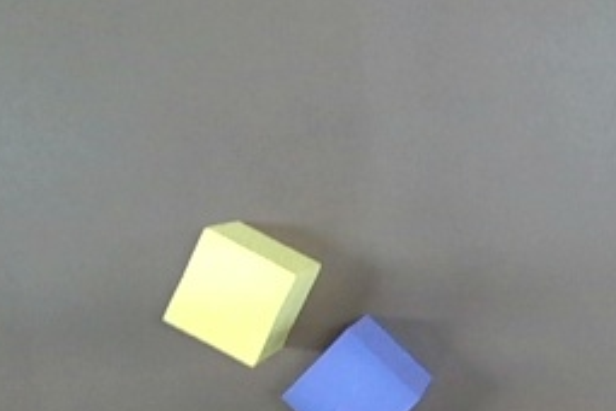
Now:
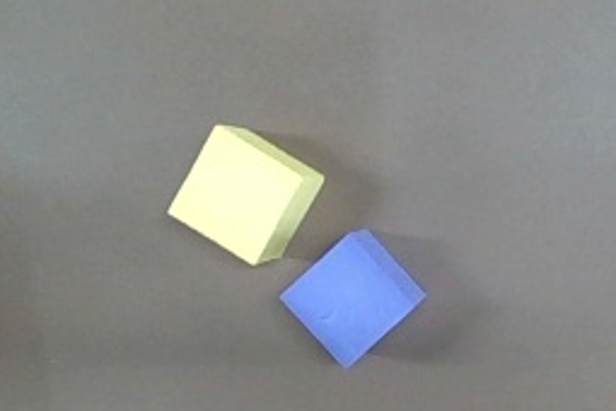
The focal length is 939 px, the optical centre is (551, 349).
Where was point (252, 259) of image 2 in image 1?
[251, 361]
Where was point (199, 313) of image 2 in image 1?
[204, 408]
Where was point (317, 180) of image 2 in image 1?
[313, 269]
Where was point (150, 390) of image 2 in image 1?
out of view
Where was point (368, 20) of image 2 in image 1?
[354, 102]
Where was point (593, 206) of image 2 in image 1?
[597, 276]
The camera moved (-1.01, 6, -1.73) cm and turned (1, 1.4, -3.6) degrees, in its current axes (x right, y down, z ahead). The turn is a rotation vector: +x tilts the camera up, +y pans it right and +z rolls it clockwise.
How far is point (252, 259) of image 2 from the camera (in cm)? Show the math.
Match in image 1: (251, 361)
Lens distortion: small
Without the rotation = (251, 361) rotated by (-1, -1.4, 3.6) degrees = (225, 358)
Shift in y = 358 - 259 = 99 px
Pixels from centre = 358 - 349 = 9 px
Depth = (focal length × move down - pixels from centre × move ahead) / shift = (939 × 6 - 9 × (-1.73)) / 99 = (5634 - (-15.57)) / 99 = 5649.57 / 99 = 57.1 cm
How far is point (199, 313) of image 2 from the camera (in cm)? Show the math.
Match in image 1: (204, 408)
Lens distortion: small
Without the rotation = (204, 408) rotated by (-1, -1.4, 3.6) degrees = (174, 402)
Shift in y = 402 - 313 = 89 px
Pixels from centre = 402 - 349 = 53 px
Depth = (focal length × move down - pixels from centre × move ahead) / shift = (939 × 6 - 53 × (-1.73)) / 89 = (5634 - (-91.69)) / 89 = 5725.69 / 89 = 64.3 cm
